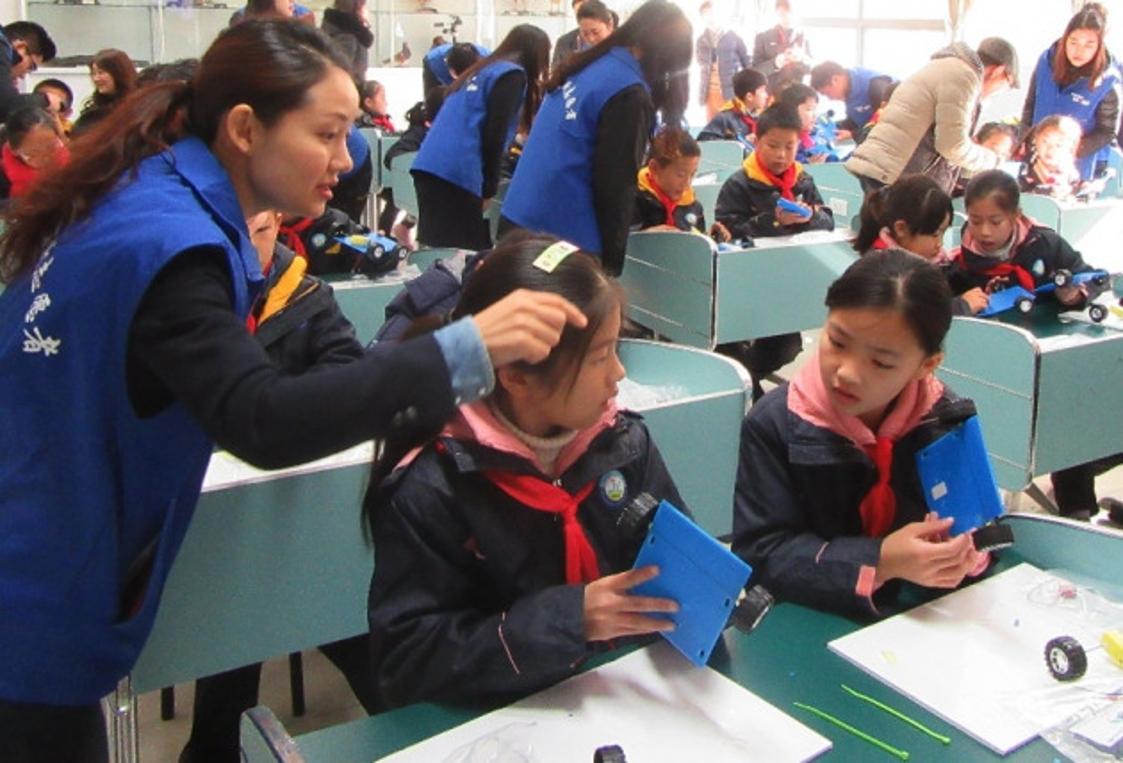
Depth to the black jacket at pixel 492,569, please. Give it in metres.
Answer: I'd estimate 2.009 metres.
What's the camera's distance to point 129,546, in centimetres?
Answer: Close to 188.5 centimetres.
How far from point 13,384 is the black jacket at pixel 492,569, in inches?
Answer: Close to 23.1 inches.
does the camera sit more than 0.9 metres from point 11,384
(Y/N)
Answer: Y
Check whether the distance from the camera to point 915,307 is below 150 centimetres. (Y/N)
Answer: N
